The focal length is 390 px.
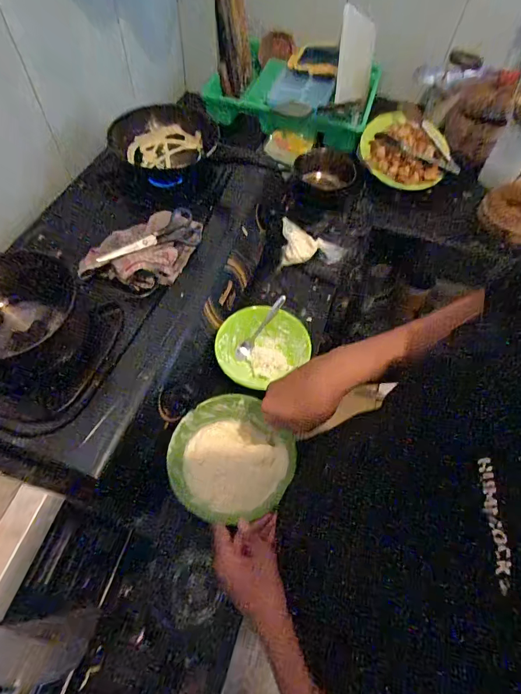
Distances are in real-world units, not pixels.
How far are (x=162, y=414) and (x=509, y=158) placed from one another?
0.956m

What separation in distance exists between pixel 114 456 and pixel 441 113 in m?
1.090

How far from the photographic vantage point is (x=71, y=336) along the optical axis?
1.756 ft

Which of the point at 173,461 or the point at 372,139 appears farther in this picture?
the point at 372,139

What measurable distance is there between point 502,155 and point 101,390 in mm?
992

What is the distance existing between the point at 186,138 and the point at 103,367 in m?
0.513

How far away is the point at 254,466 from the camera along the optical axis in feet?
1.771

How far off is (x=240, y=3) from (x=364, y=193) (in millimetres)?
719

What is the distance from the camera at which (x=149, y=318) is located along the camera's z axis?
0.588 meters

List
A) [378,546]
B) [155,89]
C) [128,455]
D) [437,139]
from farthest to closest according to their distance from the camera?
[155,89], [437,139], [128,455], [378,546]

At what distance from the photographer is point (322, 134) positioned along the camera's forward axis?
1027 mm

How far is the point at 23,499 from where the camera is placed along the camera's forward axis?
0.991 ft

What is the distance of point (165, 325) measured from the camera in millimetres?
597

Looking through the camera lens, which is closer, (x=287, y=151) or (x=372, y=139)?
(x=372, y=139)

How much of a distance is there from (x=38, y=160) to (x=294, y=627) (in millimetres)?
955

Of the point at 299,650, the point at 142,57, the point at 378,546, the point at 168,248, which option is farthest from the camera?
the point at 142,57

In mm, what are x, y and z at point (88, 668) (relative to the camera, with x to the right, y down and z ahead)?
(-202, 378, 453)

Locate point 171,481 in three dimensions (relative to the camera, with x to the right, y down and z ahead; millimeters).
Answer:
(-119, 179, 512)

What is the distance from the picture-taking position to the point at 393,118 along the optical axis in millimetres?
949

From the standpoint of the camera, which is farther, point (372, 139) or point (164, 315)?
point (372, 139)

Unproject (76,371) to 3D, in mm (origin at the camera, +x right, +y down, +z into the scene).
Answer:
(-250, 33, 522)

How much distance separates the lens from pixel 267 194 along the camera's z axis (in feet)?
2.695

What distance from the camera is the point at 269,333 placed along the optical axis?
2.257 feet
